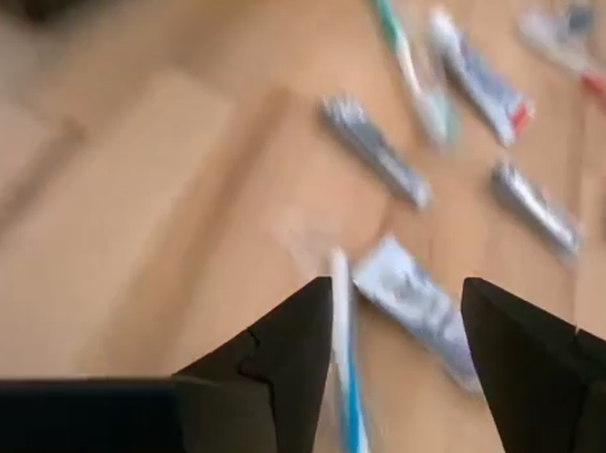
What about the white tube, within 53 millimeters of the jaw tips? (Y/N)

N.

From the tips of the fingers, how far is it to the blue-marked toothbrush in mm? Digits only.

85

